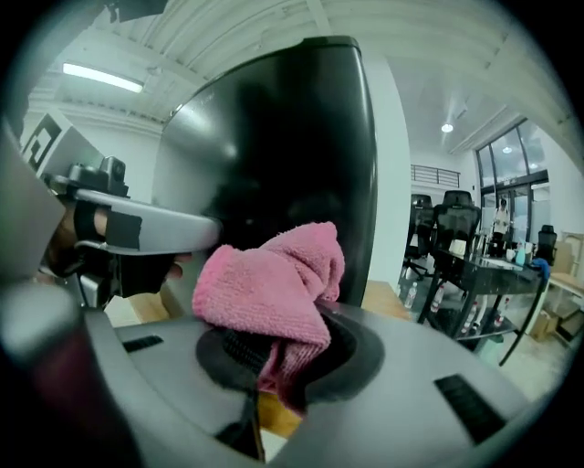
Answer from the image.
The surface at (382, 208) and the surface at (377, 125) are 606 millimetres apart.
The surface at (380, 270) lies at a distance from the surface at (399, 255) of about 160 millimetres.
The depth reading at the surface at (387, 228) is 802 millimetres.
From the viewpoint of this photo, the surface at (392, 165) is 739 millimetres away.
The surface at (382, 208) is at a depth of 802 millimetres.
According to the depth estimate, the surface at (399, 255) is 770 millimetres from the camera.
